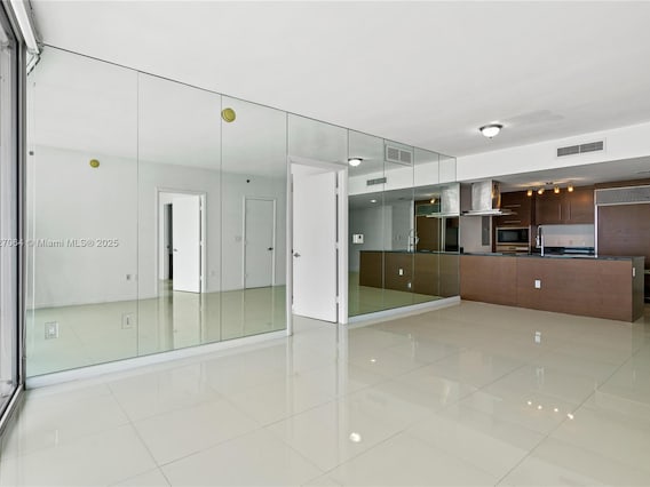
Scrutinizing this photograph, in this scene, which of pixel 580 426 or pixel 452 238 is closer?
pixel 580 426

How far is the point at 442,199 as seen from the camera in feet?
23.7

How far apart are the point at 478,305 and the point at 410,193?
2496 mm

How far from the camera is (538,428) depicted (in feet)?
7.84

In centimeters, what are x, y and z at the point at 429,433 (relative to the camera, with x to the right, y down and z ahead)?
(66, 120, 233)

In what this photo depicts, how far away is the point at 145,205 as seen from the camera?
376 centimetres

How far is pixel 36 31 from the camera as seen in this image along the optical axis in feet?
9.58

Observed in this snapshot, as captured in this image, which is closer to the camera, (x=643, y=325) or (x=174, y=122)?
(x=174, y=122)

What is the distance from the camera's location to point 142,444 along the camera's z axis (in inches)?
90.0

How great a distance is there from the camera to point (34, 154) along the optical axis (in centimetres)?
314

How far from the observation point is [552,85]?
12.4ft

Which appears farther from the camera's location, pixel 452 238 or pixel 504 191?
pixel 504 191

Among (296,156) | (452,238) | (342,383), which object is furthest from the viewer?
(452,238)

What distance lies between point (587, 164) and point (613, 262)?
5.16 feet

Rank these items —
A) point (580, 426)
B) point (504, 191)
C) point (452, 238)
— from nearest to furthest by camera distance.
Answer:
point (580, 426)
point (452, 238)
point (504, 191)

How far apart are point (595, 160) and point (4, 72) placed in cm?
699

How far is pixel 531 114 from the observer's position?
471 centimetres

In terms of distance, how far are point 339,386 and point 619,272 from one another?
5.05 m

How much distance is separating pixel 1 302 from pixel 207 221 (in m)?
1.89

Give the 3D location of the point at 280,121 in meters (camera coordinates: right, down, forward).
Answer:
(-0.55, -1.54, 4.74)

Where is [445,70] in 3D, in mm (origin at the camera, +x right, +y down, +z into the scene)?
(1152, -1652, 3513)

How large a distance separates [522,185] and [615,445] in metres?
6.89

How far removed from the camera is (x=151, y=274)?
3775 millimetres
